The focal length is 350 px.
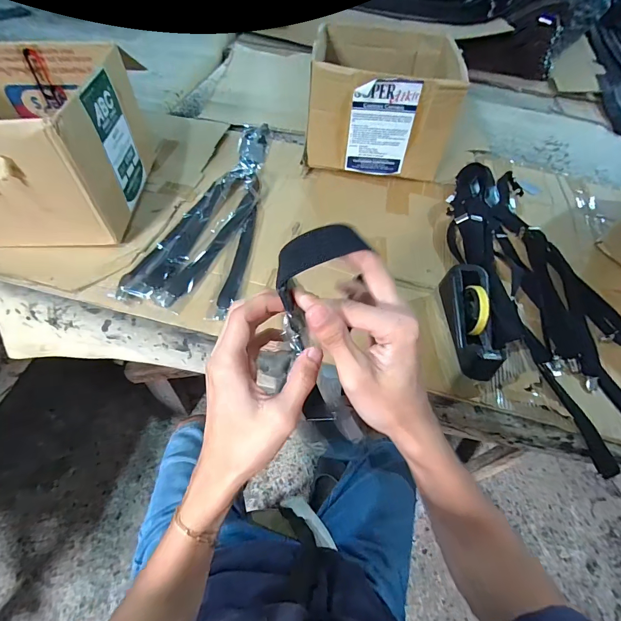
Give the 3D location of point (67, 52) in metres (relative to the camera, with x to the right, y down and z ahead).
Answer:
(-0.508, -0.538, 0.734)

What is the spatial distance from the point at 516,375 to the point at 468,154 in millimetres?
713

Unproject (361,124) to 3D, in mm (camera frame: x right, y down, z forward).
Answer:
(115, -424, 800)

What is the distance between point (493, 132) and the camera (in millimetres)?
1106

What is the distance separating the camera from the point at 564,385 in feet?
1.983

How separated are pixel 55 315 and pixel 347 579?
24.93 inches

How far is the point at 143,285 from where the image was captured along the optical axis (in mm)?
640

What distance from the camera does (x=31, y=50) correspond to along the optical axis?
0.727m

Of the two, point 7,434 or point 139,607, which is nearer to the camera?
point 139,607

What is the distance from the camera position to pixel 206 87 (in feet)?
3.869

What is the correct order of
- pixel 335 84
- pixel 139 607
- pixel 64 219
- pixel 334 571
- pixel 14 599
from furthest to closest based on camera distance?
pixel 14 599 → pixel 335 84 → pixel 64 219 → pixel 334 571 → pixel 139 607

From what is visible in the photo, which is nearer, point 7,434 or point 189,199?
point 189,199

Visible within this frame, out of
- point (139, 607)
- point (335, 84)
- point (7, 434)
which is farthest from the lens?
point (7, 434)

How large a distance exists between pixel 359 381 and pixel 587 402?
0.585 metres

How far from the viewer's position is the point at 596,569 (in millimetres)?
1154

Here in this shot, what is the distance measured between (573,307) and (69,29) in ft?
6.389

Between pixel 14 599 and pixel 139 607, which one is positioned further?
pixel 14 599

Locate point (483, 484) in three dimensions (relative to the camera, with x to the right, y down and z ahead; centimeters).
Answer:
(61.8, 62.0, 125.4)

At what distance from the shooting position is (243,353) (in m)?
0.244

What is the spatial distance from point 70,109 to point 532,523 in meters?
1.673

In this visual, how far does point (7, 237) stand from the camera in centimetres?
64.0

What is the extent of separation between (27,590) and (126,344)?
0.918 m

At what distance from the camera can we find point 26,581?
98.8 cm
